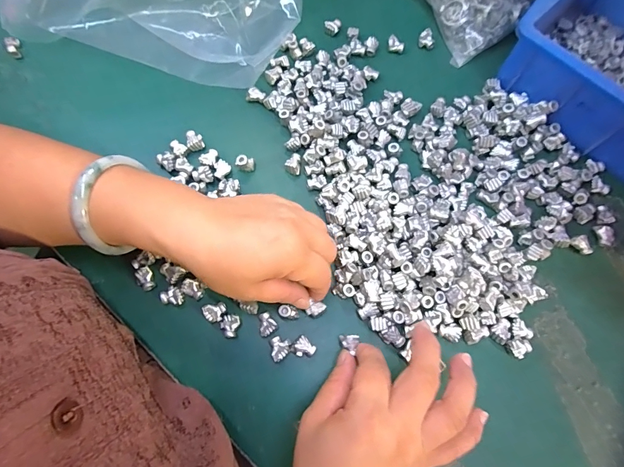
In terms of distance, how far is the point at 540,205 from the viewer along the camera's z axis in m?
0.321

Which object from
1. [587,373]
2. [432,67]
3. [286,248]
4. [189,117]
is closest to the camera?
[286,248]

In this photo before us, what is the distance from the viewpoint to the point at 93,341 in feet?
0.616

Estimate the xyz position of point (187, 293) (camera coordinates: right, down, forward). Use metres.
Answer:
(-0.098, 0.048, 0.283)

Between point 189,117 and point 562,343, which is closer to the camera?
point 562,343

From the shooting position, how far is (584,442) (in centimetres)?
26.2

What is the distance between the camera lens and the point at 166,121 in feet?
1.135

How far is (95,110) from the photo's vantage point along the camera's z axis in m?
0.349

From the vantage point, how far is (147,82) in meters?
0.352

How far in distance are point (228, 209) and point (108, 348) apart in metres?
0.105

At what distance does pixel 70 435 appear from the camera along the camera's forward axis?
155mm

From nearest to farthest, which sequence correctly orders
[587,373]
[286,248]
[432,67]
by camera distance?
[286,248], [587,373], [432,67]

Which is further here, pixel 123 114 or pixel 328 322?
pixel 123 114

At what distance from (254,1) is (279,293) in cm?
31.6

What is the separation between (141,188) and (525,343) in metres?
0.303

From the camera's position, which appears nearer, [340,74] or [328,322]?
[328,322]

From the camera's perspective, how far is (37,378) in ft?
0.507

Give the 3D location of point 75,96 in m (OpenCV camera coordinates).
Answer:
(-0.231, -0.134, 0.349)

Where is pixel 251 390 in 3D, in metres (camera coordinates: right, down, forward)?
(-0.045, 0.118, 0.269)

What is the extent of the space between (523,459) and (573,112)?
29.2 cm

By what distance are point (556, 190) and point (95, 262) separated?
0.400 m

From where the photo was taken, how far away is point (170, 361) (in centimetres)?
27.0

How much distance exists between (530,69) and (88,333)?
0.395 metres
